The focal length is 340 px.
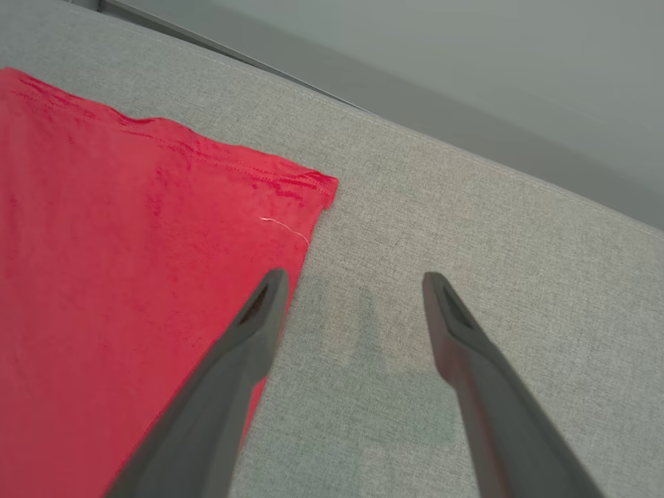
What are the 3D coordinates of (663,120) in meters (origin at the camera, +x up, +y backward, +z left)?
(0.120, -0.299, -0.310)

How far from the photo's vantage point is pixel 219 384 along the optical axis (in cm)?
6.9

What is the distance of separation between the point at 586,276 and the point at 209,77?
0.324 m

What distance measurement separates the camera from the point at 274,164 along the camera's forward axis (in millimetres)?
243

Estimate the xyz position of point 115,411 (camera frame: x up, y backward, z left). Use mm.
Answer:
(-98, -206, 131)

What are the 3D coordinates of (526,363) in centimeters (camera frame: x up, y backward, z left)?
(-7.7, -22.5, -13.1)

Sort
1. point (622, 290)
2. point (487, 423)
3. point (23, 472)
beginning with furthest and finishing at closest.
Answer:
point (622, 290)
point (23, 472)
point (487, 423)

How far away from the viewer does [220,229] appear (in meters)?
0.231

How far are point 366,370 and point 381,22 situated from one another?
0.338 meters

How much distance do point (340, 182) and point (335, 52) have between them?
242mm

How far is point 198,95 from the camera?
0.258 m

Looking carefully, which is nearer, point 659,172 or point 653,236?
point 653,236

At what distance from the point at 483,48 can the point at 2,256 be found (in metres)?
0.424

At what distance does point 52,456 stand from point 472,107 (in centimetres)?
47.7

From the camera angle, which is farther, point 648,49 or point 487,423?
point 648,49

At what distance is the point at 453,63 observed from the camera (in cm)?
34.9

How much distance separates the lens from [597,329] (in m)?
0.235

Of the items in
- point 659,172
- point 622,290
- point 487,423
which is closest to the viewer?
point 487,423

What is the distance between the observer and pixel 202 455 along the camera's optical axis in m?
0.057

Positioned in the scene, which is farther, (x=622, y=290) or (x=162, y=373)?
(x=622, y=290)

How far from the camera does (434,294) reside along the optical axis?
0.308 feet

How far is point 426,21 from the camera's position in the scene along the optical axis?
32.1 centimetres

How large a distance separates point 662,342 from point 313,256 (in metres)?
0.264
